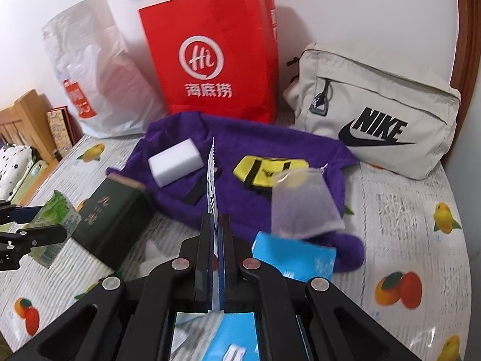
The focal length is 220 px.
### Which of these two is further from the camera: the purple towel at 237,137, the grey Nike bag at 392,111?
The purple towel

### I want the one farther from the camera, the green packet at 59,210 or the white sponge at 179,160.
The white sponge

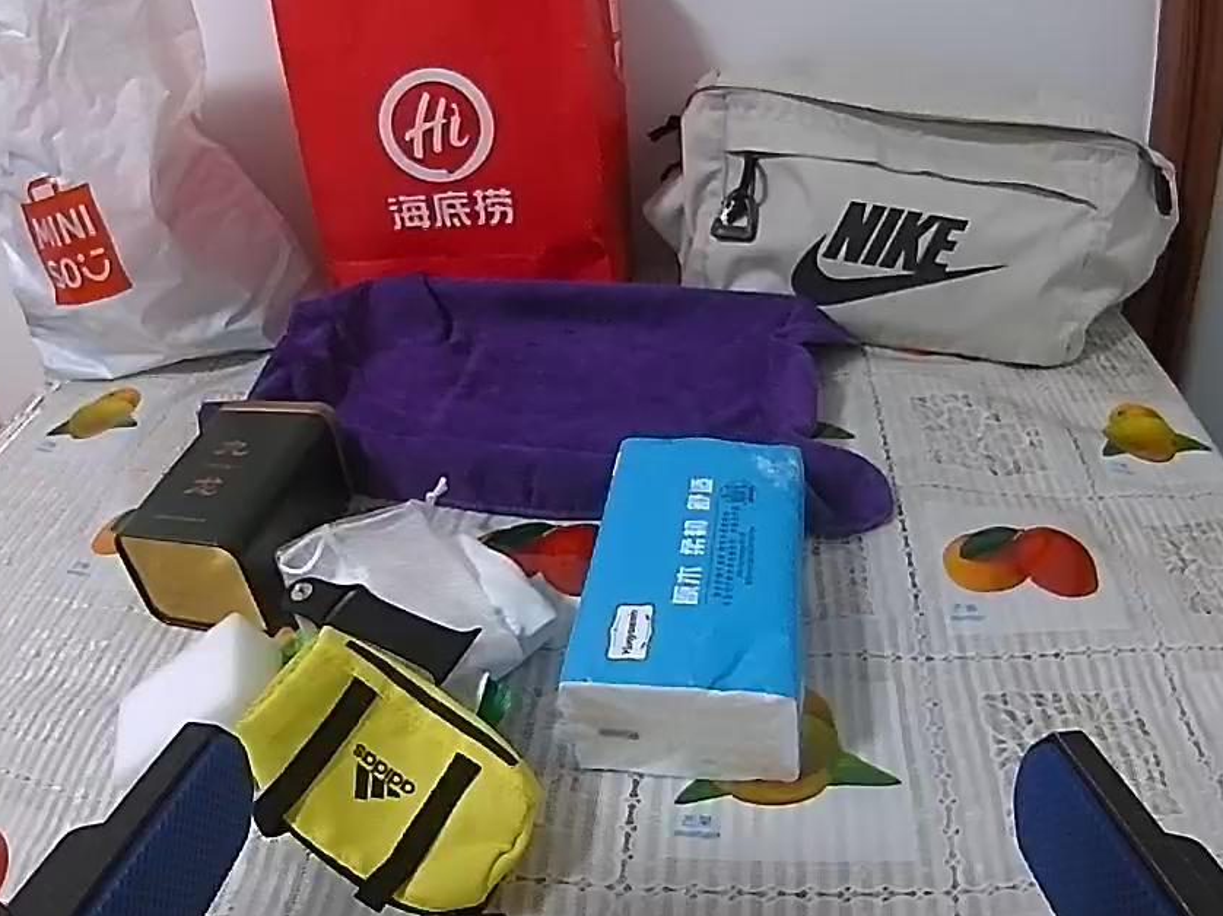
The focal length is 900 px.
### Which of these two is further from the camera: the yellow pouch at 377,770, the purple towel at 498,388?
The purple towel

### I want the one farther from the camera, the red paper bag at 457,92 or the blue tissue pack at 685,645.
The red paper bag

